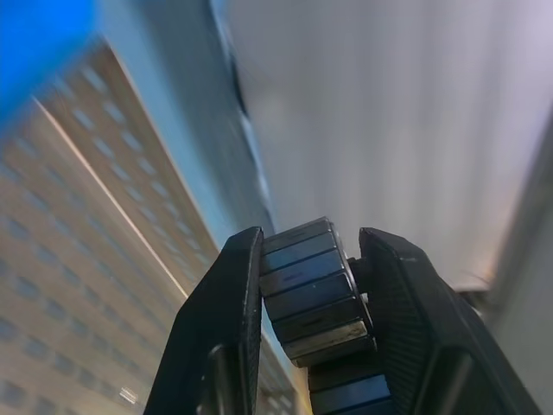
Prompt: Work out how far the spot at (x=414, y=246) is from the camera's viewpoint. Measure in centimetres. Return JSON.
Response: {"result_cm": 8.6}

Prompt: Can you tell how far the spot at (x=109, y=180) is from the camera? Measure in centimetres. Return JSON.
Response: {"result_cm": 17.1}

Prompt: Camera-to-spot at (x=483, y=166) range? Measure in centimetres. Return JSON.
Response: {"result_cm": 54.9}

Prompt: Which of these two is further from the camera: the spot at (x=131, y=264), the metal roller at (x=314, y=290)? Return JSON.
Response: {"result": "spot at (x=131, y=264)"}

